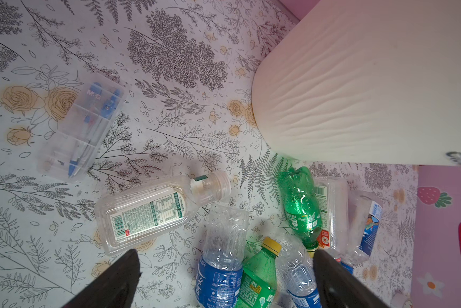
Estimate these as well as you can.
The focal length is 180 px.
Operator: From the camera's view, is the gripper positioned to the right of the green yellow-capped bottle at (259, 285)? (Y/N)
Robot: N
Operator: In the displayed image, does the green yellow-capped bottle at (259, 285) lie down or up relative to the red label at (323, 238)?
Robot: down
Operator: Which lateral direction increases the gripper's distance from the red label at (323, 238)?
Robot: left
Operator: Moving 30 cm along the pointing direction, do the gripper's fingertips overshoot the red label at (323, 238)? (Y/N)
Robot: Y
